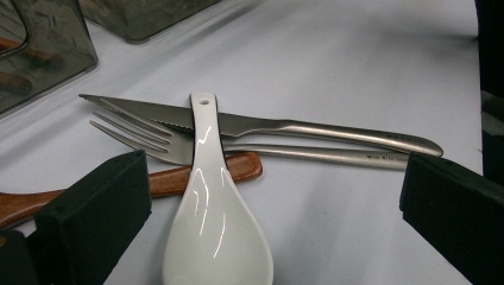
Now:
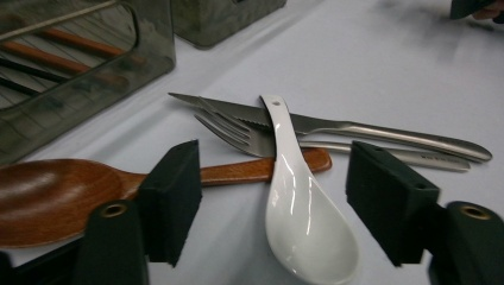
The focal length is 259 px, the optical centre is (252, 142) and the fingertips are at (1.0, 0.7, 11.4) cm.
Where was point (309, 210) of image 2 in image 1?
[223, 228]
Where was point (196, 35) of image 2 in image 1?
[125, 27]
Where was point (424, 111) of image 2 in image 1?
[377, 104]
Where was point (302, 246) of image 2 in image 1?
[200, 275]
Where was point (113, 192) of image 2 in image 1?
out of view
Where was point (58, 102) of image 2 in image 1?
out of view
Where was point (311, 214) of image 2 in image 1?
[225, 232]
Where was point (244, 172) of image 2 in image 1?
[154, 185]
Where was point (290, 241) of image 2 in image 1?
[189, 270]
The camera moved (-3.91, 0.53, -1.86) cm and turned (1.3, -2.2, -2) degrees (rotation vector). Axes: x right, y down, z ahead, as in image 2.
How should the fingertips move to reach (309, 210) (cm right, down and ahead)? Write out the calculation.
Match in image 1: (223, 228)
Lens distortion: small
Without the rotation = (223, 228) rotated by (-1.3, 2.2, 2) degrees = (230, 233)
Parallax in x = 230 - 309 = -79 px
Pixels from centre = 230 - 252 = -22 px
Depth = (focal length * move right - pixels from centre * move ahead) / parallax = (259 * (-3.91) - (-22) * (-1.86)) / (-79) = (-1012.69 - 40.92) / (-79) = -1053.61 / (-79) = 13.3 cm
Right of the camera = (x - centre x) * depth / focal length = (309 - 252) * 13.3 / 259 = 2.9 cm
Down from the camera = (y - centre y) * depth / focal length = (210 - 142) * 13.3 / 259 = 3.5 cm
From the fingertips = (right, down, depth) - fingertips = (2.9, 3.5, 13.3) - (1.0, 0.7, 11.4) = (1.9, 2.8, 1.9) cm
Would closing now pinch that exact spot? no
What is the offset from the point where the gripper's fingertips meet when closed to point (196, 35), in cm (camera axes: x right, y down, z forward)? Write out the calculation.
Match in image 1: (125, 27)
Lens distortion: small
Without the rotation = (125, 27) rotated by (-1.3, 2.2, 2) degrees = (142, 32)
Parallax in x = 142 - 196 = -54 px
Pixels from centre = 142 - 252 = -110 px
Depth = (focal length * move right - pixels from centre * move ahead) / parallax = (259 * (-3.91) - (-110) * (-1.86)) / (-54) = (-1012.69 - 204.6) / (-54) = -1217.29 / (-54) = 22.5 cm
Right of the camera ~ -4.9 cm
Down from the camera ~ -9.5 cm
From the fingertips = (right, down, depth) - fingertips = (-4.9, -9.5, 22.5) - (1.0, 0.7, 11.4) = (-5.9, -10.2, 11.1) cm
Would closing now pinch that exact spot? no
